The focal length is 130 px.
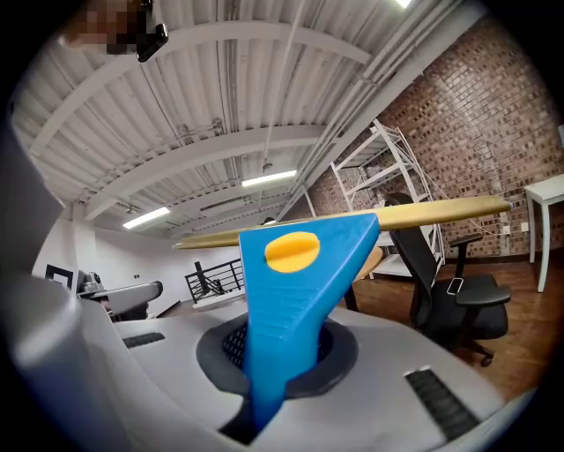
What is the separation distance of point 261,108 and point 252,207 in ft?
12.96

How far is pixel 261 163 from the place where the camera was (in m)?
3.08

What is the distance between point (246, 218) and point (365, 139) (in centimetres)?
538.1

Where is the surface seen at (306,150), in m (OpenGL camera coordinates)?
(0.626, 1.989, -3.122)

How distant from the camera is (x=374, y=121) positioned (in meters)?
1.08

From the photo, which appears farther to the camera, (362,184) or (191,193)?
(191,193)

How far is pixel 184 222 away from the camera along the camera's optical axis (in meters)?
4.65

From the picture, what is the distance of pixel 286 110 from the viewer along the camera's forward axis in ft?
5.78

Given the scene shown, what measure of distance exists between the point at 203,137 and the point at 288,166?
8.135 feet

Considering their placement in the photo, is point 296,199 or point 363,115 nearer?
point 363,115

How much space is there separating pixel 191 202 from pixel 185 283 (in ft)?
11.60

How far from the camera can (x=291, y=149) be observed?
2905 mm

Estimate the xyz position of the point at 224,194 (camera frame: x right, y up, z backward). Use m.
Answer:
(-1.659, 0.940, -3.573)

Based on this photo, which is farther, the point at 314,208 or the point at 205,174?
the point at 314,208

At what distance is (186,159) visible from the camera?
1.63 metres

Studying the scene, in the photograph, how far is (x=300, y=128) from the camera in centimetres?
214.8

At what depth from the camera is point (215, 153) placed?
5.724 ft
